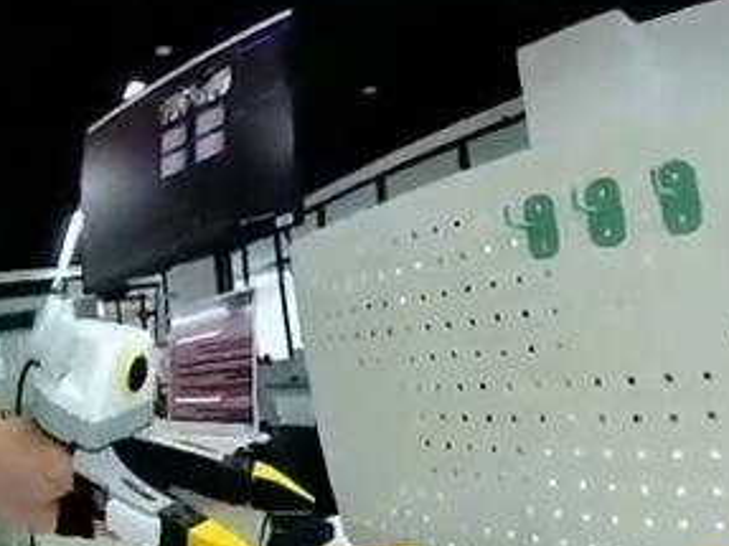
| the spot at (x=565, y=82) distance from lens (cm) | 282.6 |
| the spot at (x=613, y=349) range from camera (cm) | 31.5 |
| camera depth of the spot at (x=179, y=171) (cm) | 88.9 |
